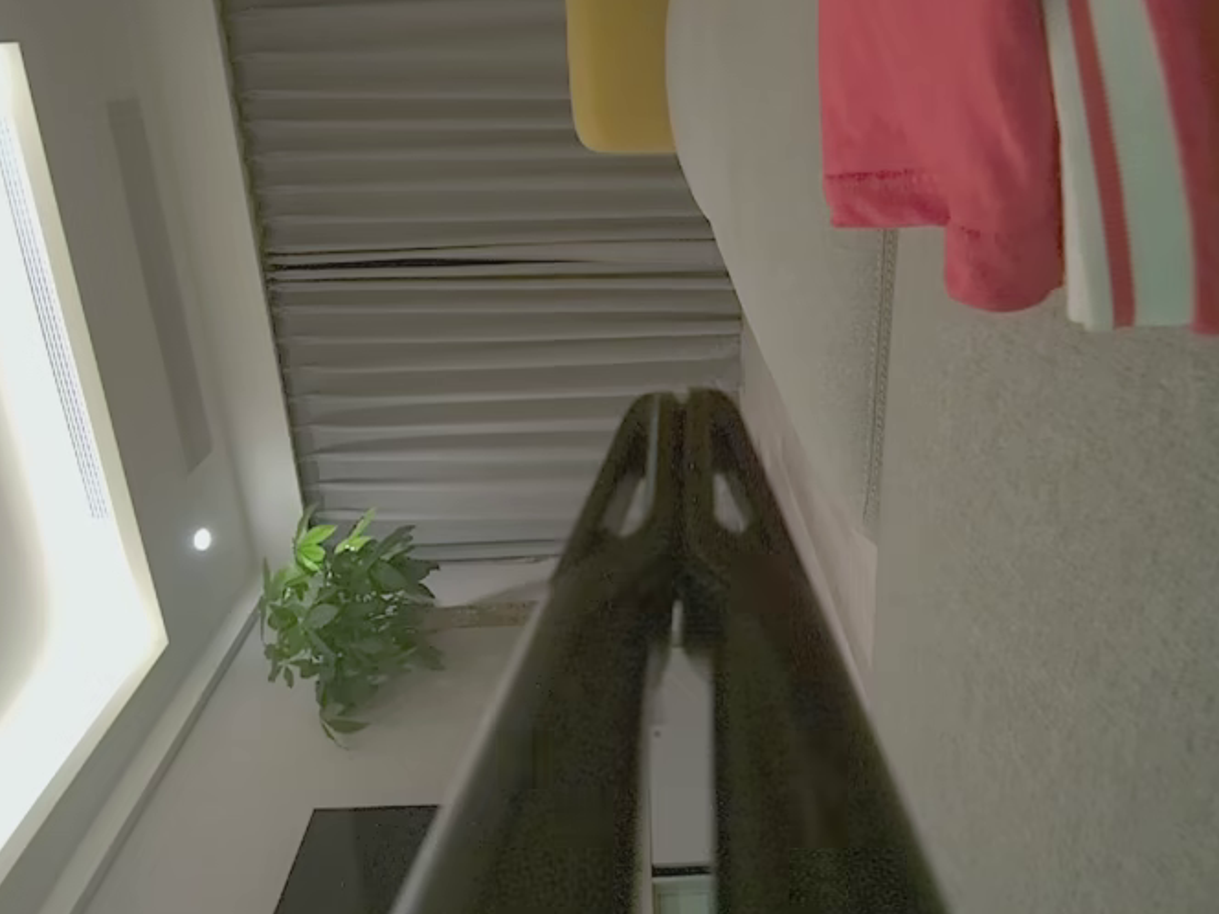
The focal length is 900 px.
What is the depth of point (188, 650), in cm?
366.0
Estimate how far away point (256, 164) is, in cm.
364.8
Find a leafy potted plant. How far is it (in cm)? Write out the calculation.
Pixel: (347, 615)
Opposite edges: (346, 533), (354, 731)
Size in the image = √((354 - 346)² + (731 - 533)²) = 198 px
True size ≈ 73.9 cm
Distance from the camera = focal length × true size / size in the image = 900 × 73.9 / 198 = 335.9 cm
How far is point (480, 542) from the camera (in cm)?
431.8
